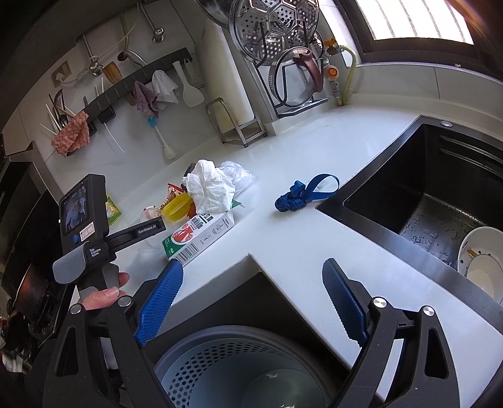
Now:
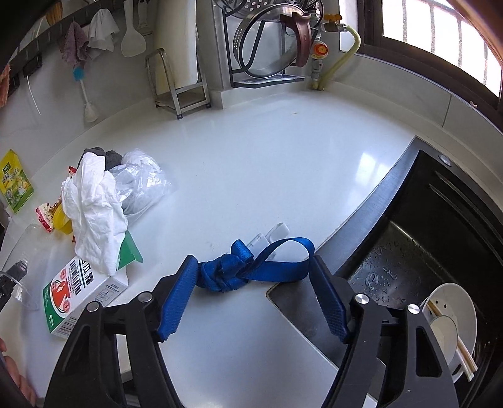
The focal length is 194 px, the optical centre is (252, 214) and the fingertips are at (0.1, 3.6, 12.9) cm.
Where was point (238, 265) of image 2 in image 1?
[298, 189]
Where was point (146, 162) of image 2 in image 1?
[237, 165]
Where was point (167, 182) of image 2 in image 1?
[252, 175]
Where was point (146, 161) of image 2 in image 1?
[237, 165]
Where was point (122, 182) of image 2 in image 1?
[226, 173]
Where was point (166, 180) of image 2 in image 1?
[251, 174]
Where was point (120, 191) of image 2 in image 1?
[226, 176]
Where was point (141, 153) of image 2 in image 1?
[232, 162]
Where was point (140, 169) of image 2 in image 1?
[235, 168]
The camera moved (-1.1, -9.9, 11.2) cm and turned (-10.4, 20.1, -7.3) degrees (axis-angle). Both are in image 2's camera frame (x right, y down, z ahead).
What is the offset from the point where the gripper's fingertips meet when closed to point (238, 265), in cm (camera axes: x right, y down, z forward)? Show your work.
In image 1: (298, 189)
Lens distortion: small
Without the rotation = (298, 189) rotated by (10.4, -20.1, 7.3) degrees = (235, 155)
Parallax in y = 155 - 265 = -110 px
Pixels from centre = 155 - 214 = -59 px
Depth = (focal length * move down - pixels from centre * move ahead) / parallax = (194 * (-9.9) - (-59) * 11.2) / (-110) = (-1920.6 - (-660.8)) / (-110) = -1259.8 / (-110) = 11.5 cm
Right of the camera ~ -0.9 cm
Down from the camera ~ 3.2 cm
Offset = (right, down, depth) - fingertips = (-0.9, 3.2, 11.5) - (0.1, 3.6, 12.9) = (-1.0, -0.4, -1.4) cm
Between the fingers? yes
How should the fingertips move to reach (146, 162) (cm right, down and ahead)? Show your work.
In image 1: (237, 165)
Lens distortion: too large to triangulate
Estimated depth ~ 17.4 cm
Right of the camera ~ -11.1 cm
Down from the camera ~ -5.4 cm
Offset = (right, down, depth) - fingertips = (-11.1, -5.4, 17.4) - (0.1, 3.6, 12.9) = (-11.2, -9.0, 4.5) cm
Between the fingers? no
